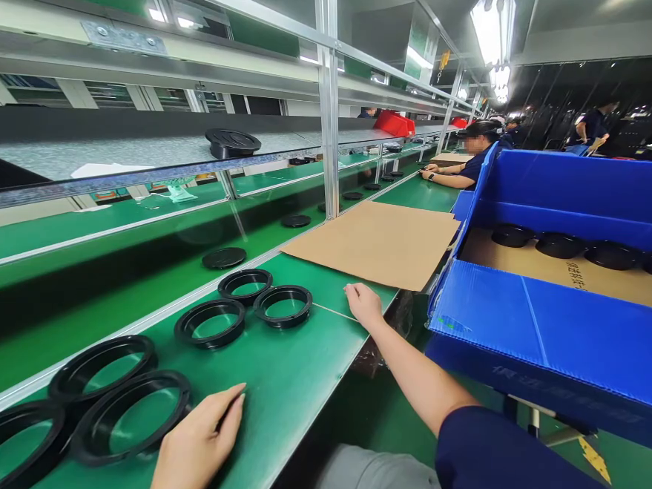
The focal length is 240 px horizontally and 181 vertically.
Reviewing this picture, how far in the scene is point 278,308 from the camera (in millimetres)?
585

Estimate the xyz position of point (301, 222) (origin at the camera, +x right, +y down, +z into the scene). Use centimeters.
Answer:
(-9.7, -12.2, 98.1)

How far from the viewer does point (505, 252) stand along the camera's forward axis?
26.16 inches

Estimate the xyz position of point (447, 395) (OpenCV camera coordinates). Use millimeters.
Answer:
(181, 295, 351)

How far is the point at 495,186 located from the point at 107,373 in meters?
1.064

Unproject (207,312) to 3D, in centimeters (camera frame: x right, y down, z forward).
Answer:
(-25.4, 19.3, 55.7)

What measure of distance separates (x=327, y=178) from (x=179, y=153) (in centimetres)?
45.9

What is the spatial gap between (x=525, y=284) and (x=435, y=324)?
210 millimetres

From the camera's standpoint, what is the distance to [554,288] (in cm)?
33.9

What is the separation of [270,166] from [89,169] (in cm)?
376.2

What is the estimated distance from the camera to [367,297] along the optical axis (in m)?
0.503

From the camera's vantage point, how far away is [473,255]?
656 mm

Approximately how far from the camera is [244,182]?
10.397 ft

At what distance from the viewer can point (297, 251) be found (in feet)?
4.302

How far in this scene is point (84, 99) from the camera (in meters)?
1.993

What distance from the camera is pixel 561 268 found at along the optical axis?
58.7cm
